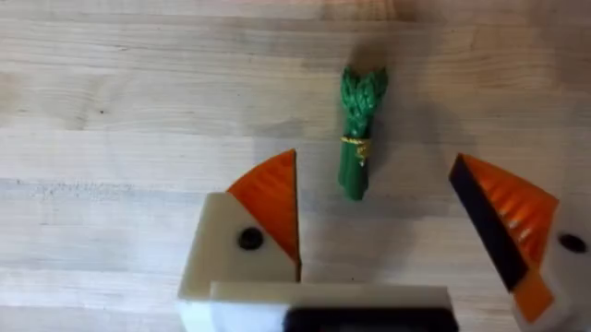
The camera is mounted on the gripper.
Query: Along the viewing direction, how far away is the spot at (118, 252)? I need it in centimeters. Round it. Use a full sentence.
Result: The depth of the spot at (118, 252) is 31 centimeters.
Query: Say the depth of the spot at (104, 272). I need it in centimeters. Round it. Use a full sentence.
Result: Along the camera's viewing axis, the spot at (104, 272) is 32 centimeters out.
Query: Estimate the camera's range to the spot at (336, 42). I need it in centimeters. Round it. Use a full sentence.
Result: The depth of the spot at (336, 42) is 27 centimeters.
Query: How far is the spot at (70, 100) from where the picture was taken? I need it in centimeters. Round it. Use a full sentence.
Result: From where the picture was taken, the spot at (70, 100) is about 28 centimeters away.
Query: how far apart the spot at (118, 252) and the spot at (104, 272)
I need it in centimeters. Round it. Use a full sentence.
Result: The spot at (104, 272) lies at a distance from the spot at (118, 252) of about 3 centimeters.
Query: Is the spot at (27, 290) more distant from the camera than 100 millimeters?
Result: yes
